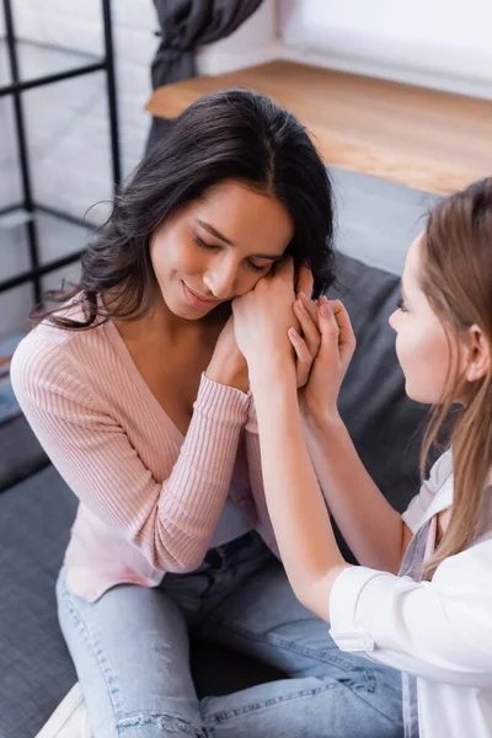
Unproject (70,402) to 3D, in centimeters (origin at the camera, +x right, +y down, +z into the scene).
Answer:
(-23, 4, 110)

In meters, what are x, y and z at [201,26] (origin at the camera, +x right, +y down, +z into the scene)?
(-0.10, -0.80, 1.98)

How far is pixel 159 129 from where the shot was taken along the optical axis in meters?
2.08

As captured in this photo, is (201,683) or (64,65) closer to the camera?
(201,683)

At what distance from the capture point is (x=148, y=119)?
2318 mm

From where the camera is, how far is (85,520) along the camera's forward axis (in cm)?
131

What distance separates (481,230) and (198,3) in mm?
1331

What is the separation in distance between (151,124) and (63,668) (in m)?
1.35

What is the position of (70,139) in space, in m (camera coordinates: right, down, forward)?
(-0.52, -0.68, 2.52)

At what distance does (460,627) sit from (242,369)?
17.7 inches

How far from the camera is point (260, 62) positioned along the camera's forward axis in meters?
2.18

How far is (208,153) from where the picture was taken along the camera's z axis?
1.01 meters

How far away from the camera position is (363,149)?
1.65 m

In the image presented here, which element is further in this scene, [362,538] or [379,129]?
[379,129]

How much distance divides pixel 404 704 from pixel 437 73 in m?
1.39

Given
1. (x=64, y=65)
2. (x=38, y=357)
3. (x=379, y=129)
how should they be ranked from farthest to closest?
(x=64, y=65), (x=379, y=129), (x=38, y=357)

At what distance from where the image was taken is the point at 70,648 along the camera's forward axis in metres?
1.29

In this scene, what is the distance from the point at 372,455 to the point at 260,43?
3.99ft

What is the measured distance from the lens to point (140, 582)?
1284 mm

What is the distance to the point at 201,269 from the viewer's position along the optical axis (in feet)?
3.53

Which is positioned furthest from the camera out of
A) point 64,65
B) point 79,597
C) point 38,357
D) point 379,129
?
point 64,65

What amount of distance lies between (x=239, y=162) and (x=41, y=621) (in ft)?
2.70

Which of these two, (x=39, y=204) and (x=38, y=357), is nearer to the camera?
(x=38, y=357)
